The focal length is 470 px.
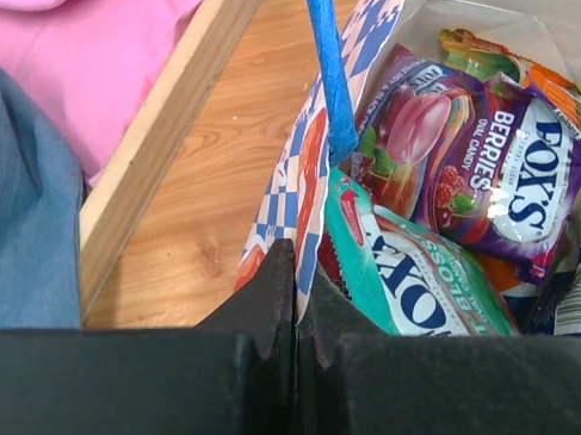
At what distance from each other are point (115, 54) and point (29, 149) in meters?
0.11

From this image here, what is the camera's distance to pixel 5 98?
1.119 feet

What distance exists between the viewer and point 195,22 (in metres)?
0.35

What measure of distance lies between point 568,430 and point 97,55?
0.44 metres

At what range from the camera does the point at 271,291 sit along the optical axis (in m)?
0.10

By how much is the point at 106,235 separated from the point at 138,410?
0.33 meters

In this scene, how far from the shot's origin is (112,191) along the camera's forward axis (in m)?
0.33

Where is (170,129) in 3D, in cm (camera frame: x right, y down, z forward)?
(-9.3, -6.8, 35.8)

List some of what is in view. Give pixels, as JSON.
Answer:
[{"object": "blue cord handle", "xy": [323, 41]}, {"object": "orange-green packet", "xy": [518, 64]}]

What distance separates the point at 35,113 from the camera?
1.171 feet

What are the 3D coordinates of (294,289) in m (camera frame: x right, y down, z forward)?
(0.001, 0.016, 0.107)

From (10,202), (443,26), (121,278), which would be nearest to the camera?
(443,26)

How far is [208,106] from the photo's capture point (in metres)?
0.39

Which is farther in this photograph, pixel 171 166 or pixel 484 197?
pixel 171 166

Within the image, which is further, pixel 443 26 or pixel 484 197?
pixel 443 26

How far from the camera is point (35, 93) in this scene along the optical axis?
0.40 meters

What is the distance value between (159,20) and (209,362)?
1.382 ft

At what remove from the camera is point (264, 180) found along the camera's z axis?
1.217 feet
